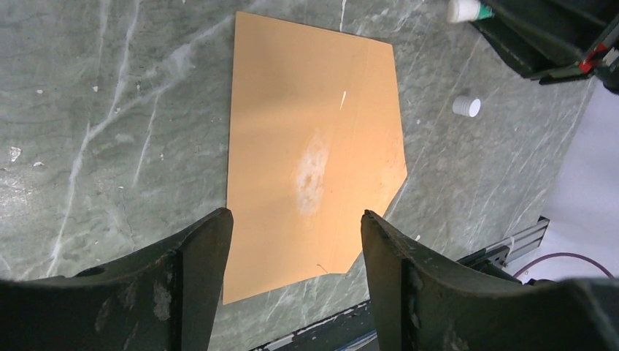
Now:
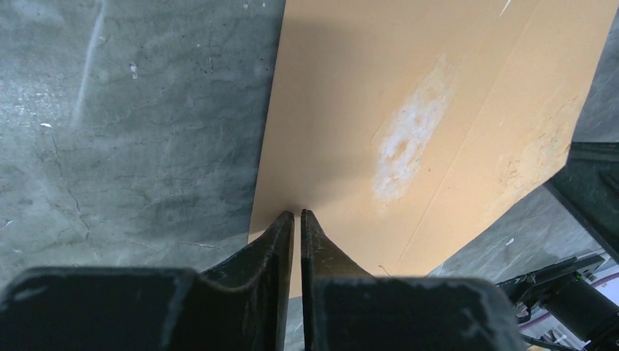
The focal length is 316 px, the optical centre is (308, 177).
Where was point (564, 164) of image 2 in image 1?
[406, 174]
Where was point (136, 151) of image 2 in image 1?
[161, 196]
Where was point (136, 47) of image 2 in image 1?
[163, 146]
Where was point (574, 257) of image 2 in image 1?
[483, 248]
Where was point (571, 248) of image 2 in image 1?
[476, 241]
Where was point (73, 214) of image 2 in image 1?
[128, 235]
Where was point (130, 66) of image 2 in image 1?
[160, 155]
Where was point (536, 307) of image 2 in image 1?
hidden
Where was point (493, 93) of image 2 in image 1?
[358, 140]
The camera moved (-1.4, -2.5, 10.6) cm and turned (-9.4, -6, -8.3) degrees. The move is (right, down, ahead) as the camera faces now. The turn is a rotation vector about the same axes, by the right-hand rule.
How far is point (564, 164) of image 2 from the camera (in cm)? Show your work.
Match in image 1: (406, 174)
Lens distortion: small
With the camera's turn undone = (406, 174) rotated by (9.4, 6, 8.3) degrees = (448, 138)
Shift in x = 448 - 564 = -116 px
Pixels from centre = 448 - 308 = 140 px
Depth = (focal length * move right - pixels from centre * move ahead) / shift = (316 * (-1.4) - 140 * 10.6) / (-116) = (-442.4 - 1484) / (-116) = -1926.4 / (-116) = 16.6 cm
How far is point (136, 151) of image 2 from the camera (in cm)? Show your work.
Match in image 1: (161, 196)
Lens distortion: small
With the camera's turn undone = (161, 196) rotated by (9.4, 6, 8.3) degrees = (201, 126)
Shift in x = 201 - 136 = 65 px
Pixels from centre = 201 - 308 = -107 px
Depth = (focal length * move right - pixels from centre * move ahead) / shift = (316 * (-1.4) - (-107) * 10.6) / 65 = (-442.4 - (-1134.2)) / 65 = 691.8 / 65 = 10.6 cm
